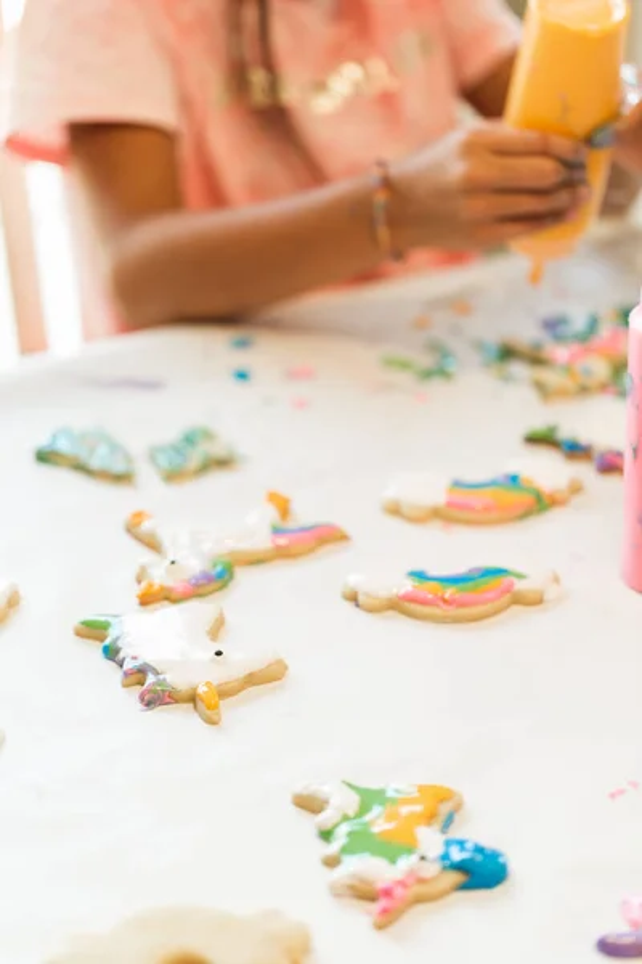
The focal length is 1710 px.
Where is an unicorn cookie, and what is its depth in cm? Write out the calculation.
Pixel: (222, 550)
Edges: (138, 571), (337, 526)
Size in the image = √((337 − 138)² + (571 − 526)²) = 204 px
Real size ≈ 8.4 cm
Depth = focal length × real size / size in the image = 1710 × 8.4 / 204 = 70.4 cm
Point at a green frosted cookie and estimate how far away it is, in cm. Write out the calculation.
Pixel: (89, 453)
Edges: (40, 445), (132, 465)
Size in the image = √((132 − 40)² + (465 − 445)²) = 94 px
Real size ≈ 4.3 cm
Depth = focal length × real size / size in the image = 1710 × 4.3 / 94 = 78.2 cm
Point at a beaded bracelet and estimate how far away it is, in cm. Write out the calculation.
Pixel: (382, 212)
Edges: (379, 161), (387, 257)
Size in the image = √((387 − 379)² + (257 − 161)²) = 96 px
Real size ≈ 5.2 cm
Depth = focal length × real size / size in the image = 1710 × 5.2 / 96 = 92.6 cm
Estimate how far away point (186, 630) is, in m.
0.645
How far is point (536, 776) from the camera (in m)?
0.585
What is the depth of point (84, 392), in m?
0.858
